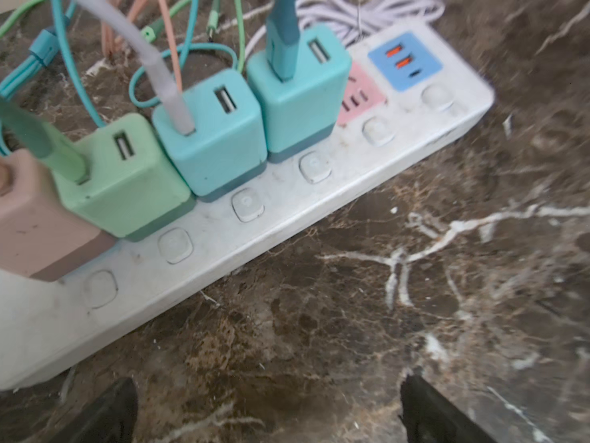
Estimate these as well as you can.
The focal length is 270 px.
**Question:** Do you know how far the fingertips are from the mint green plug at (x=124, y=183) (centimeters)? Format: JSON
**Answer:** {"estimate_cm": 8.8}

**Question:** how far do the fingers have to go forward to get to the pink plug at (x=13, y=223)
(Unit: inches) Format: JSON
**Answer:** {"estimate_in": 1.0}

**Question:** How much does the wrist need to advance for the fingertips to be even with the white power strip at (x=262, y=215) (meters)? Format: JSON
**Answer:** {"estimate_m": 0.068}

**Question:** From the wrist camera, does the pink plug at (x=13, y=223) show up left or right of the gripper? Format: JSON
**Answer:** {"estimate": "left"}

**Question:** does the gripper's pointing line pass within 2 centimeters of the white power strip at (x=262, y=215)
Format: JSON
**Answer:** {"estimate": false}

